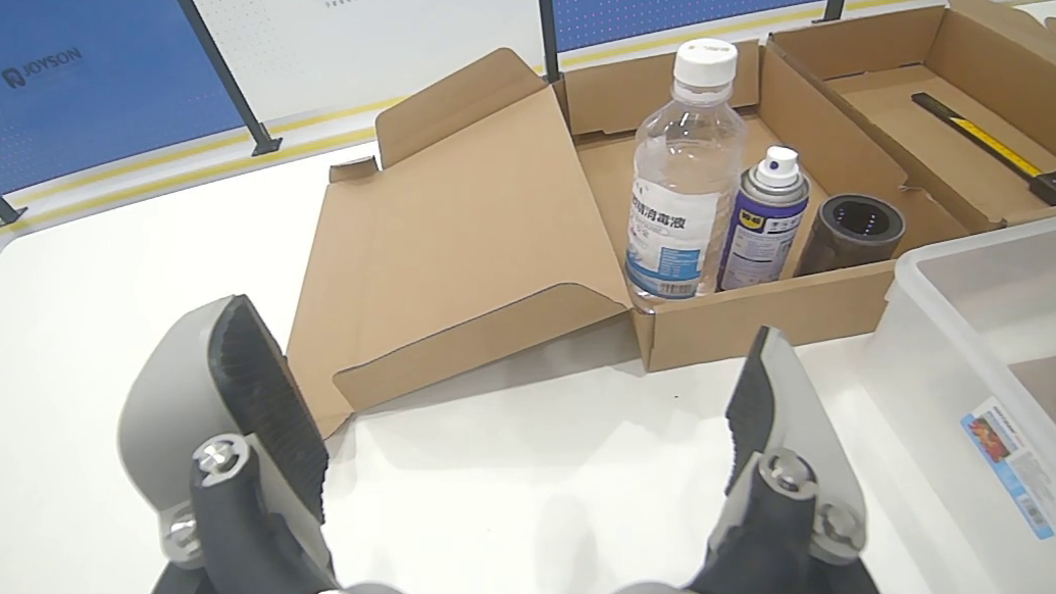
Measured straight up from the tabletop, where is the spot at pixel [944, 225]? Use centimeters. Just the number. 5.4
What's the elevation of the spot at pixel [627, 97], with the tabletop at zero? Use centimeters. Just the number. 3.8
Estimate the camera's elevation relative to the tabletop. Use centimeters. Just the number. 29.7
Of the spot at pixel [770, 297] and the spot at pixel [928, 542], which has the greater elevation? spot at pixel [770, 297]
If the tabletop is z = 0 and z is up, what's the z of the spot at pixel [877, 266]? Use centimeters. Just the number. 6.4
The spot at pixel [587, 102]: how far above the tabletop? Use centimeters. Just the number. 4.0
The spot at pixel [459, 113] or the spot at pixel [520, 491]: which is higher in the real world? spot at pixel [459, 113]
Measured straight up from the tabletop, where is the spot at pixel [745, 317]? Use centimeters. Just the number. 4.2
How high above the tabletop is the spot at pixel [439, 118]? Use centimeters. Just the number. 5.0
